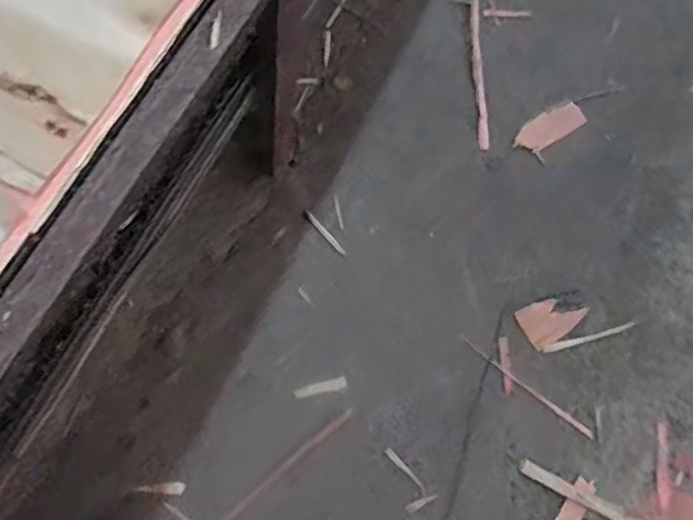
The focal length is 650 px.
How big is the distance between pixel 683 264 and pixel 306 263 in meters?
0.93

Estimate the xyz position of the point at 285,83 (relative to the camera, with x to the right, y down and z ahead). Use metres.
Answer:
(-0.158, -0.453, 1.670)

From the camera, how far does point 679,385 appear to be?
1532 mm

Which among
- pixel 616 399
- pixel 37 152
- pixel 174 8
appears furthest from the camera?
pixel 616 399

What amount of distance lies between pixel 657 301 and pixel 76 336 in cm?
128.5

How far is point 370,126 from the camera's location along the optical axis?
170.8 centimetres

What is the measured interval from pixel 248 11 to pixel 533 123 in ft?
3.38

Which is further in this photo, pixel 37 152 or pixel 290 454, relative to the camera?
pixel 290 454

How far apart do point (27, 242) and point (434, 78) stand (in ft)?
4.16

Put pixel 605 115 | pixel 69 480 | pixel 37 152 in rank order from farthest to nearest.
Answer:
1. pixel 605 115
2. pixel 69 480
3. pixel 37 152

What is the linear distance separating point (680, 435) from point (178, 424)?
1.15 metres

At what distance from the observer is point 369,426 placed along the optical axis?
56.93 inches

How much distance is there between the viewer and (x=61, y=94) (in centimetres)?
83.2

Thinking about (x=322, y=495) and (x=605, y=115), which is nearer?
(x=322, y=495)

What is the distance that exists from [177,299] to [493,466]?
2.628 feet

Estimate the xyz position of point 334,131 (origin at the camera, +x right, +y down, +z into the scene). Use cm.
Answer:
(-3.2, -33.2, 168.2)

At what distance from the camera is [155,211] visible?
108.9cm

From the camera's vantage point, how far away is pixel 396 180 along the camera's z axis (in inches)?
65.13

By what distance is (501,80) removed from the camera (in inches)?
70.52

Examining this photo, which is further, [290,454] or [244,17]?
[290,454]

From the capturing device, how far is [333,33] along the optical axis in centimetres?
177.2

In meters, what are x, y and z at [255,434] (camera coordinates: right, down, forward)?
(-0.197, 0.377, 1.406)

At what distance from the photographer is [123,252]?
1060mm
